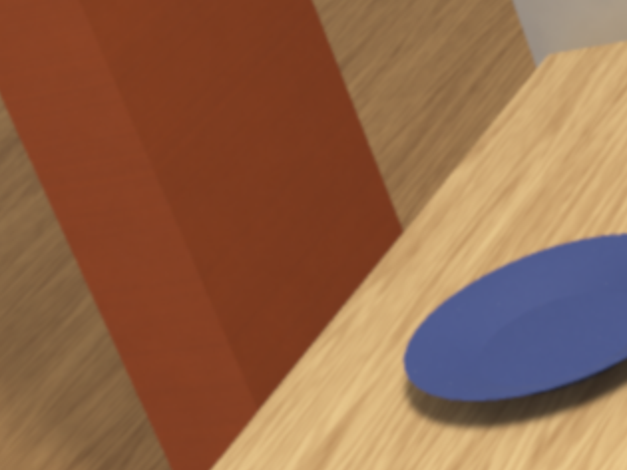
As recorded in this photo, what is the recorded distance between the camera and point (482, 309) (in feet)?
4.426

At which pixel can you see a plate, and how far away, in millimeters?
(554, 317), 1325 millimeters

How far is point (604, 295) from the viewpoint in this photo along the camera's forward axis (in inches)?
52.24

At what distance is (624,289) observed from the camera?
4.339 ft

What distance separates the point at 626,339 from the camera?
4.174 feet

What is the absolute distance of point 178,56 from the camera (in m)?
2.853

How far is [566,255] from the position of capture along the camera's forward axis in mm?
1360

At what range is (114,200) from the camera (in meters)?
2.836
